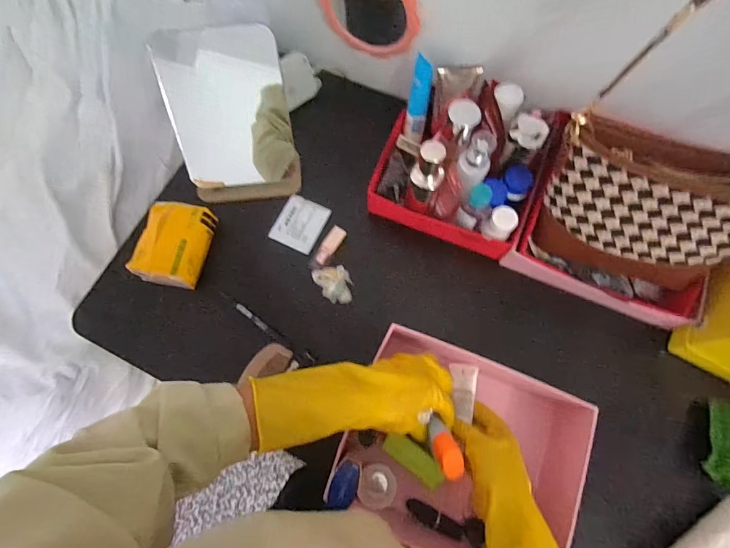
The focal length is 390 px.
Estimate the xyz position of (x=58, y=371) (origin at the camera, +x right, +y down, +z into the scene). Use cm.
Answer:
(-55.8, 17.7, 72.4)

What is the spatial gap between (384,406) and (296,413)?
0.089 metres

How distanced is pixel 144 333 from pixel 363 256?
16.21 inches

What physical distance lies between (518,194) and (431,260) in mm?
259

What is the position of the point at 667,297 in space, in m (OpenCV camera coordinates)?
(0.428, 0.033, 0.556)

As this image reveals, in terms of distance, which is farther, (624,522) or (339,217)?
(339,217)

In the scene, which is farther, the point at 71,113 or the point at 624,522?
the point at 71,113

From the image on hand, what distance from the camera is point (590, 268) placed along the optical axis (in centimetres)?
56.4

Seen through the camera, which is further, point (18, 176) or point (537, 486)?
point (18, 176)

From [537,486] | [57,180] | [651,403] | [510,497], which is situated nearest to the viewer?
[510,497]

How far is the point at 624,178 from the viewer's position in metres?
0.428

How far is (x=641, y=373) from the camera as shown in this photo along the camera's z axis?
57.4cm

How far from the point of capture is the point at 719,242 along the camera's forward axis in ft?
1.442

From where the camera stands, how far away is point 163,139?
28.58 inches

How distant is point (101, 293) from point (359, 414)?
1.514 feet

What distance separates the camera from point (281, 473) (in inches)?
47.02

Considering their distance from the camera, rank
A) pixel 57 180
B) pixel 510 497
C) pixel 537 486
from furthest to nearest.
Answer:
pixel 57 180 → pixel 537 486 → pixel 510 497

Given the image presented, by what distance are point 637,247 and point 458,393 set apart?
285mm

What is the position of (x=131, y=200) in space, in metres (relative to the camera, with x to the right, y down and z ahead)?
(-0.431, -0.137, 0.721)

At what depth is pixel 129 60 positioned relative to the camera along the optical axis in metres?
0.711

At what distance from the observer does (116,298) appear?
59.5cm

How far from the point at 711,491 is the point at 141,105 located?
105.7cm

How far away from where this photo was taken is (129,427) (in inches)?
11.87
